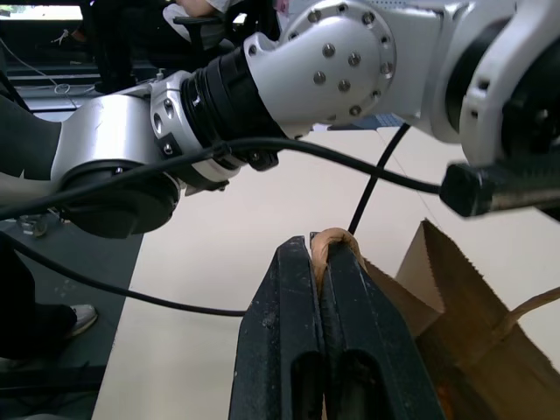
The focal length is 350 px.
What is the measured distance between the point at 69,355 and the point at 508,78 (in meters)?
1.286

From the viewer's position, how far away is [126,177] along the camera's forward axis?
0.559 feet

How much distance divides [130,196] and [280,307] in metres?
0.144

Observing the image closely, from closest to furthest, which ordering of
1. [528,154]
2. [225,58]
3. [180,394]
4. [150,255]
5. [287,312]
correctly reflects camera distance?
[287,312] → [528,154] → [225,58] → [180,394] → [150,255]

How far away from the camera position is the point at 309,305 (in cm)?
6.6

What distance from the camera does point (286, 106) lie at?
0.165 meters

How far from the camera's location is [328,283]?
0.236 ft

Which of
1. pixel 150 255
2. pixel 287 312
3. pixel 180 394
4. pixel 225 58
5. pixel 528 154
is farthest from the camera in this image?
pixel 150 255

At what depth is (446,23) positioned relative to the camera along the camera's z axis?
134 millimetres

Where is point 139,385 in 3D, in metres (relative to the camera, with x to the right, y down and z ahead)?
(-0.113, 0.146, 0.284)

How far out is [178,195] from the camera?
0.211 m

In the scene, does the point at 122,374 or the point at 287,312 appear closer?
the point at 287,312

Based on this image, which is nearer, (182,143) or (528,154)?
(528,154)

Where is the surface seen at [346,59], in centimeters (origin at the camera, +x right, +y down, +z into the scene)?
(3.0, -6.4, 14.5)

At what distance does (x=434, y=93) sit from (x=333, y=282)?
0.374 feet

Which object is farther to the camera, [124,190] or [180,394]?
[180,394]

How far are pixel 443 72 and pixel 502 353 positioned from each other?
17.2 centimetres

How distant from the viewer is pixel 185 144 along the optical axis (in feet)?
0.597

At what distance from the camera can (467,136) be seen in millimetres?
135

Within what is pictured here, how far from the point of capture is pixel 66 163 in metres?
0.176

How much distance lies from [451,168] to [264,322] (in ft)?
0.315

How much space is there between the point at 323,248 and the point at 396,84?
10.6 cm

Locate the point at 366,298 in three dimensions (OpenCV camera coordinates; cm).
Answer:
(1.8, 1.8, 6.8)
